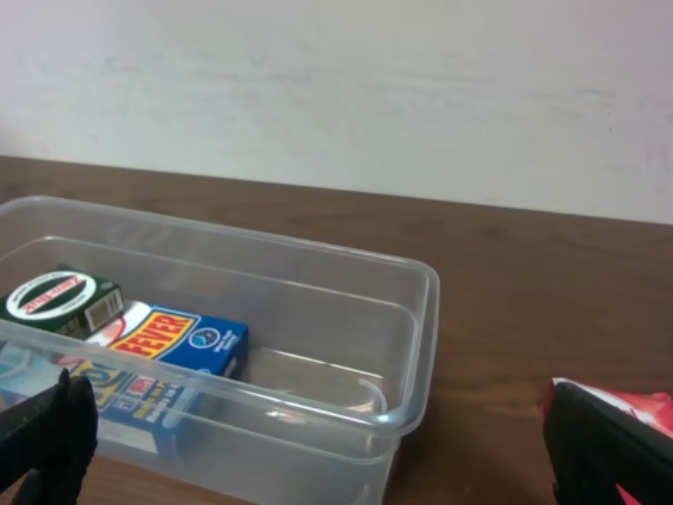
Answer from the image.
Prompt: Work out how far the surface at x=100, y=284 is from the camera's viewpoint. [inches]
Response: 12.8 inches

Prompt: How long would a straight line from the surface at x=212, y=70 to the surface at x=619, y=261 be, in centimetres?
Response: 52.5 centimetres

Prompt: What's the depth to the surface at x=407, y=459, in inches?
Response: 11.0 inches

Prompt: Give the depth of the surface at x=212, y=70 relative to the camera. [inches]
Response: 22.3 inches

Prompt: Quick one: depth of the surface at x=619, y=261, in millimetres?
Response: 503 millimetres

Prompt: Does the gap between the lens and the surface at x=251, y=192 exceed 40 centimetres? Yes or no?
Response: yes

